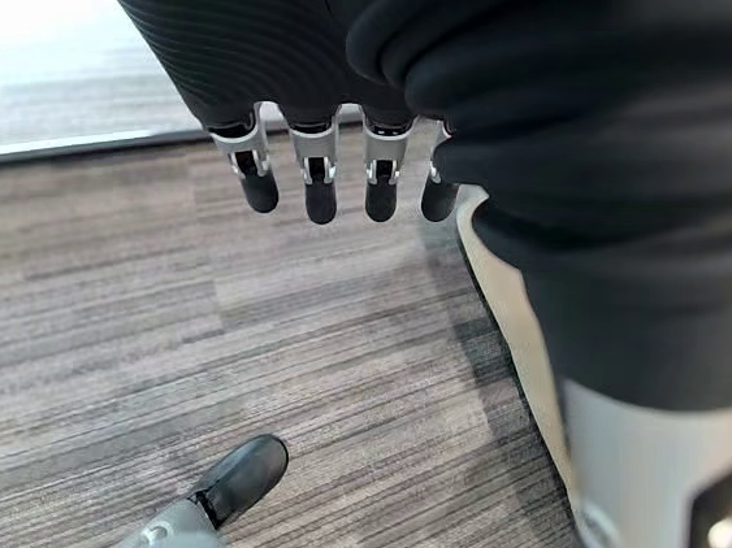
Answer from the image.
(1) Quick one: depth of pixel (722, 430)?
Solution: about 0.062 m
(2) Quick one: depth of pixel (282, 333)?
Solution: about 0.565 m
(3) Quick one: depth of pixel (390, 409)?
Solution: about 0.556 m
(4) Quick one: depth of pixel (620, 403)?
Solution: about 0.066 m
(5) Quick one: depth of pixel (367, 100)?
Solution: about 0.103 m
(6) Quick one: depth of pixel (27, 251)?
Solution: about 0.532 m
